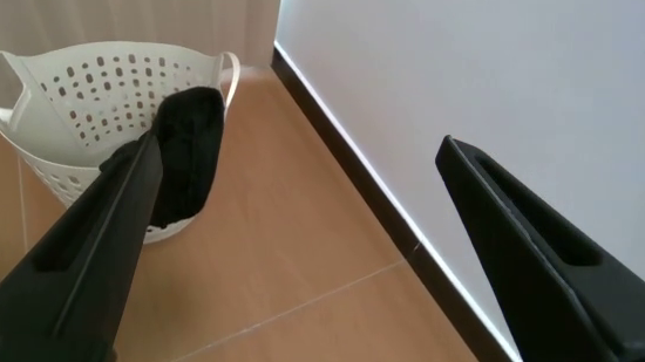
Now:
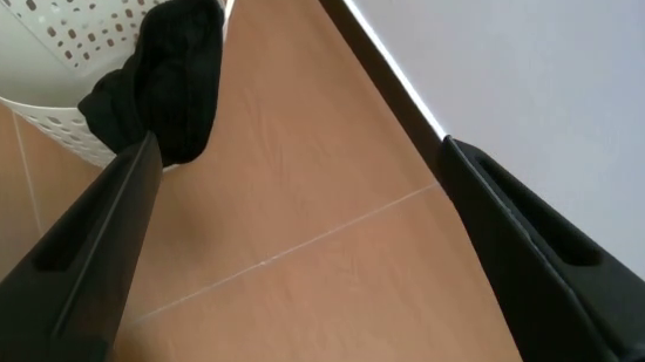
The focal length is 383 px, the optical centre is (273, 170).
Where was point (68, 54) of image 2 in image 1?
[82, 134]
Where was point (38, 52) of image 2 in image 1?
[59, 129]
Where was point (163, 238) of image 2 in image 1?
[150, 304]
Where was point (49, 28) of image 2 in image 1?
[72, 112]
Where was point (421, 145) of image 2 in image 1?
[390, 228]
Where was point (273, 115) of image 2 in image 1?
[258, 197]
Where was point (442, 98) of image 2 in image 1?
[403, 184]
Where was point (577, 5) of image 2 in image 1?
[491, 107]
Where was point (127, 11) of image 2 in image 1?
[138, 103]
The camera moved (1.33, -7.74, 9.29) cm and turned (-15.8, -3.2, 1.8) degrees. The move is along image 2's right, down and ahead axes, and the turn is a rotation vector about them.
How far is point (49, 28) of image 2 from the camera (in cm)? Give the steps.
Same point in image 1: (72, 112)
Lens distortion: small
With the camera's turn undone = (72, 112) rotated by (15.8, 3.2, -1.8) degrees = (80, 6)
Shift in x = 80 - 49 = 31 px
Pixels from centre = 80 - 273 = -193 px
Depth = (focal length · move right - pixels from centre · move ahead) / shift = (383 · 1.33 - (-193) · 9.29) / 31 = (509.39 - (-1792.97)) / 31 = 2302.36 / 31 = 74.3 cm
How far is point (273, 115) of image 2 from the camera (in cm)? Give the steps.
Same point in image 1: (258, 197)
Lens distortion: small
With the camera's turn undone = (258, 197) rotated by (15.8, 3.2, -1.8) degrees = (279, 90)
Shift in y = 90 - 115 = -25 px
Pixels from centre = 90 - 170 = -80 px
Depth = (focal length · move down - pixels from centre · move ahead) / shift = (383 · (-7.74) - (-80) · 9.29) / (-25) = (-2964.42 - (-743.2)) / (-25) = -2221.22 / (-25) = 88.8 cm
